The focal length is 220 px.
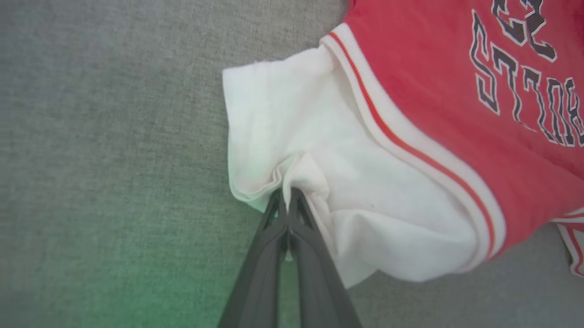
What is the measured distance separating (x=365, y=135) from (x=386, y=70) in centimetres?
3.8

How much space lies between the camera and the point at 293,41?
0.104m

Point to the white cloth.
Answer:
(319,150)

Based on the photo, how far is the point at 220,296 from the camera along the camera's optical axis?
0.089 meters

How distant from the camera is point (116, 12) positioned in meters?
0.088

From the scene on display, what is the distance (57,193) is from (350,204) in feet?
0.371

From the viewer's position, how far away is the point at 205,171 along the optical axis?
0.295 feet

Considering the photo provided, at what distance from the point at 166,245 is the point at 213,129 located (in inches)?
1.93

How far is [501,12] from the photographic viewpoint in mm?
157

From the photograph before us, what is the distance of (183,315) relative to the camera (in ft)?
0.278

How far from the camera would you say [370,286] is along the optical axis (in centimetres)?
10.5

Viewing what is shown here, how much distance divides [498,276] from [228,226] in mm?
167

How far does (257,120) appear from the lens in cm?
9.2

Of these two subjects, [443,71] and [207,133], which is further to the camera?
[443,71]

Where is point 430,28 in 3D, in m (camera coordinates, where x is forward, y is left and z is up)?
(0.130, -0.084, 0.077)

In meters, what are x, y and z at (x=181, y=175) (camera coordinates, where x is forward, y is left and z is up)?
(0.088, 0.043, -0.007)

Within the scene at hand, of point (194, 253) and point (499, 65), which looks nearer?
point (194, 253)

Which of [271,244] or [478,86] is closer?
[271,244]
